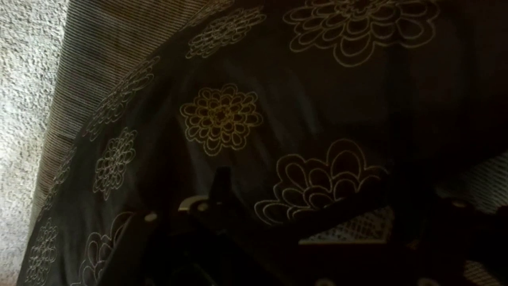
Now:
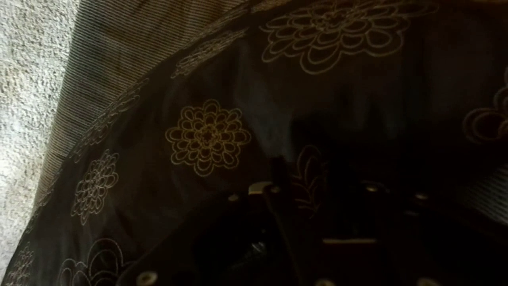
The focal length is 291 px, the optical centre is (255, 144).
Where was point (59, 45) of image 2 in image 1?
[49, 22]
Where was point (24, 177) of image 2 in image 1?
[20, 159]
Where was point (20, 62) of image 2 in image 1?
[8, 40]
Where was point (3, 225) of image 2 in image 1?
[2, 207]
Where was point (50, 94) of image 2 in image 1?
[42, 74]
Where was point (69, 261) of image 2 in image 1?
[95, 235]
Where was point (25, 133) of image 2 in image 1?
[18, 114]
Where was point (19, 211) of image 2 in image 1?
[17, 193]
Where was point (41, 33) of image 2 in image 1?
[29, 9]
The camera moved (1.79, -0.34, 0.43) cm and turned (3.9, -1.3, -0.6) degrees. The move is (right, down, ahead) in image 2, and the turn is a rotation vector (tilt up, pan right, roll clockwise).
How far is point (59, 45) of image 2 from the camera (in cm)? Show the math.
Match in image 1: (49, 22)
Lens distortion: small
Without the rotation = (49, 22) rotated by (-3.9, 1.3, 0.6) degrees = (65, 44)
Disparity in x = 65 - 59 = 6 px, too small to triangulate
Depth: about 101.0 cm
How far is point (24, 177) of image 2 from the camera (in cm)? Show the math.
Match in image 1: (20, 159)
Lens distortion: small
Without the rotation = (20, 159) rotated by (-3.9, 1.3, 0.6) degrees = (29, 176)
Disparity in x = 29 - 24 = 5 px, too small to triangulate
Depth: about 111.9 cm
